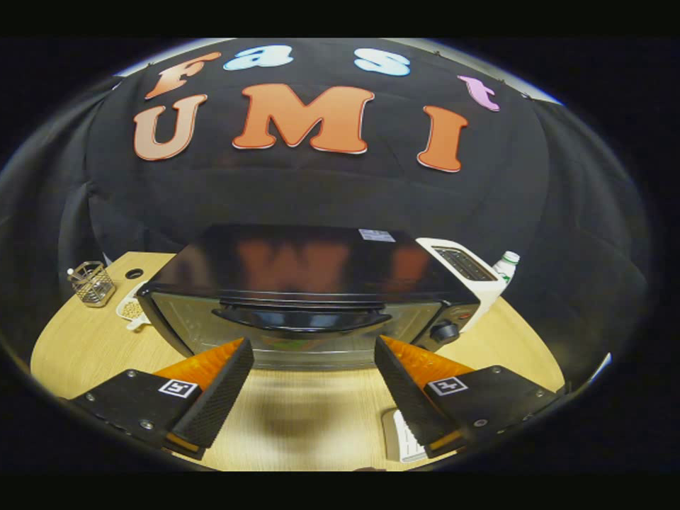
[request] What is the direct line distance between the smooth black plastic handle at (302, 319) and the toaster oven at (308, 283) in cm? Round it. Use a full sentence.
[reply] The straight-line distance between the smooth black plastic handle at (302, 319) and the toaster oven at (308, 283) is 4 cm.
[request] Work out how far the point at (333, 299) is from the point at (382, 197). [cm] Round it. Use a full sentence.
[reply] The actual distance between the point at (333, 299) and the point at (382, 197) is close to 51 cm.
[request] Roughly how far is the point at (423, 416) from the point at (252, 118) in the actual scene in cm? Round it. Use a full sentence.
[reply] From the point at (423, 416) to the point at (252, 118) it is 67 cm.
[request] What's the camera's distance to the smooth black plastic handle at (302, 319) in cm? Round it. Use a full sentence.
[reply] Looking through the camera, the smooth black plastic handle at (302, 319) is about 18 cm away.
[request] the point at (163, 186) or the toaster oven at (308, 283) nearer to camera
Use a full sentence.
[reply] Of the point at (163, 186) and the toaster oven at (308, 283), the lower depth value goes to the toaster oven at (308, 283).
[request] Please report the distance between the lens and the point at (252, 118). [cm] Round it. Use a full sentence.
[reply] The point at (252, 118) appears at a camera distance of 47 cm.
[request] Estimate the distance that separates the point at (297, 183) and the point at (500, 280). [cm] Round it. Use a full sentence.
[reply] The point at (297, 183) and the point at (500, 280) are 54 cm apart.
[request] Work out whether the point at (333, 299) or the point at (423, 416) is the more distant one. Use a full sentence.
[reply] For the point at (333, 299) versus the point at (423, 416), the deeper object is the point at (333, 299).
